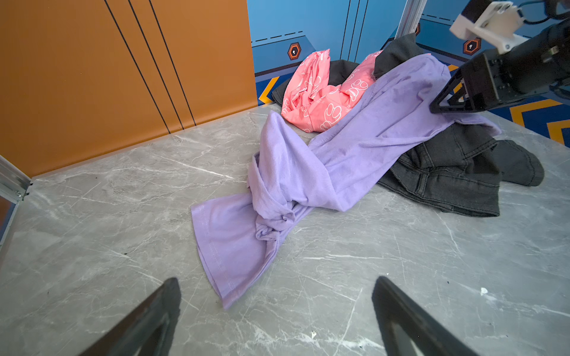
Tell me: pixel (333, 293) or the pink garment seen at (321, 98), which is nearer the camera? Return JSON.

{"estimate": "pixel (333, 293)"}

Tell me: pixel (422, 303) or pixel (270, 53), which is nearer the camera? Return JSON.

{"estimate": "pixel (422, 303)"}

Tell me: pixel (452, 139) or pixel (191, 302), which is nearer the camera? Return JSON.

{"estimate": "pixel (191, 302)"}

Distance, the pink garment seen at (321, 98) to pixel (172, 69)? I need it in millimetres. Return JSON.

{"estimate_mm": 364}

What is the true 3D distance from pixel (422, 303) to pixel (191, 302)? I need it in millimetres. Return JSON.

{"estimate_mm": 319}

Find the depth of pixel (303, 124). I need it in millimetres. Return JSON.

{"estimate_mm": 509}

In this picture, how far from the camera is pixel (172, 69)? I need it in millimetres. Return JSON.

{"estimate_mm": 481}

